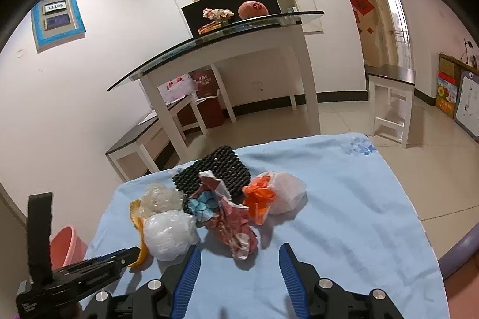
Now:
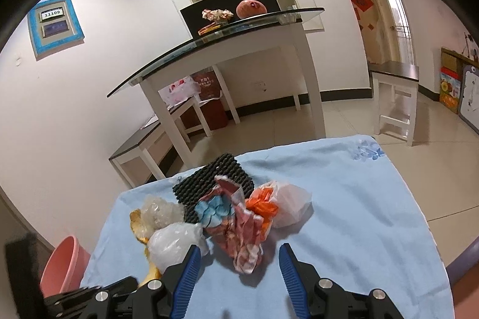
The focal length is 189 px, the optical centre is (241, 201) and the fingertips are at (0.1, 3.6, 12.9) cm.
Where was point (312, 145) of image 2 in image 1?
[307, 140]
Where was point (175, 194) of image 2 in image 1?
[175, 183]
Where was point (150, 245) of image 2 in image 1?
[145, 228]
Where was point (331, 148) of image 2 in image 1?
[325, 143]
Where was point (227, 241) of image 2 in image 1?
[220, 231]
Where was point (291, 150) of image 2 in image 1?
[287, 145]
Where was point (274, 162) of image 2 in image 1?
[271, 155]
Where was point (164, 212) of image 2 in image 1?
[164, 196]
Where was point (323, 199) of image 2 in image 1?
[318, 190]
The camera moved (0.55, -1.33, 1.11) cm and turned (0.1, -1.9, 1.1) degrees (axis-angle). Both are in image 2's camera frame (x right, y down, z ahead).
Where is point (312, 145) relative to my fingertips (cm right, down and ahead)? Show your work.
Same point in image 1: (307, 140)
Lens distortion: small
Without the rotation = (307, 140) rotated by (-0.1, 1.9, -1.1) degrees = (313, 138)
Parallax in y = 138 - 145 = -7 px, too small to triangulate
Estimated depth: about 25.1 cm
Right of the camera: about 10.3 cm
Down from the camera: about -8.1 cm
Offset = (right, down, depth) - fingertips = (10.3, -8.1, 25.1) - (0.1, 3.6, 12.9) = (10.2, -11.7, 12.2) cm
Is that point where the fingertips would close? no
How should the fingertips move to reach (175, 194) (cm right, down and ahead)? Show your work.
Same point in image 1: (175, 183)
Lens distortion: small
Without the rotation = (175, 183) rotated by (-0.1, 1.9, -1.1) degrees = (182, 185)
Parallax in y = 185 - 194 = -9 px, too small to triangulate
Estimated depth: about 24.4 cm
Right of the camera: about -8.8 cm
Down from the camera: about -1.0 cm
Offset = (right, down, depth) - fingertips = (-8.8, -1.0, 24.4) - (0.1, 3.6, 12.9) = (-8.9, -4.6, 11.5) cm
Is that point where the fingertips would close? no
